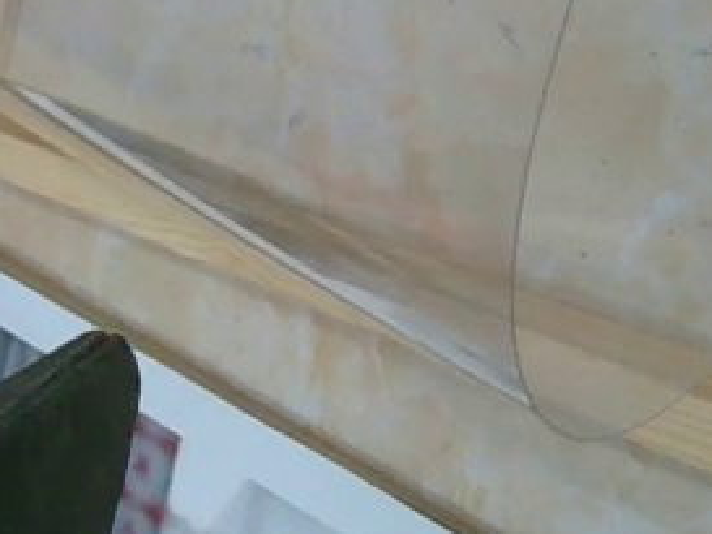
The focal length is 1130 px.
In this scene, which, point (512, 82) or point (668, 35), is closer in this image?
point (668, 35)

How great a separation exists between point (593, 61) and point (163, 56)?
5.58 inches

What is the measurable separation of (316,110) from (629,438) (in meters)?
0.12

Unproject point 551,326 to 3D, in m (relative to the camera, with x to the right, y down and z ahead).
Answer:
(0.048, 0.015, 0.274)

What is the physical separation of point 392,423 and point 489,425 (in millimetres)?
29

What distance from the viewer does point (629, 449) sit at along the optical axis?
0.26 meters

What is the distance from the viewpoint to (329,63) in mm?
311

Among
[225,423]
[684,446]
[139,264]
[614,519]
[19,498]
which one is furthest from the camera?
[139,264]

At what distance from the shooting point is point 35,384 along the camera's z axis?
0.13m

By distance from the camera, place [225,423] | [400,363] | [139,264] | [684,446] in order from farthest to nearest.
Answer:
[139,264] > [225,423] > [400,363] > [684,446]

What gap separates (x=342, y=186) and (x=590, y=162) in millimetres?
73

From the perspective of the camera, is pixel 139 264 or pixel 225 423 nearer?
pixel 225 423

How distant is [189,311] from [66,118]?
0.08 m

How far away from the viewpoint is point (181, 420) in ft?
1.11

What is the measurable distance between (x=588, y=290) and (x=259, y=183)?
105mm

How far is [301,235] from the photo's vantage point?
317 mm

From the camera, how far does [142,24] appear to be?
353 mm

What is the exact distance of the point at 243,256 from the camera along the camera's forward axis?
0.33 m

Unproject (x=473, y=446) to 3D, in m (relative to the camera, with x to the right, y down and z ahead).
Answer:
(0.030, 0.045, 0.287)

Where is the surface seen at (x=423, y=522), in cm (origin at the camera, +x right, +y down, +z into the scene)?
(1.8, 6.5, 29.0)

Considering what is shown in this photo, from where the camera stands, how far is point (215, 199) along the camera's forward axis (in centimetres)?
33.5

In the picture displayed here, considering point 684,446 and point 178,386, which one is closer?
point 684,446

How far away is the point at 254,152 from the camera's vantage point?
32.7 cm
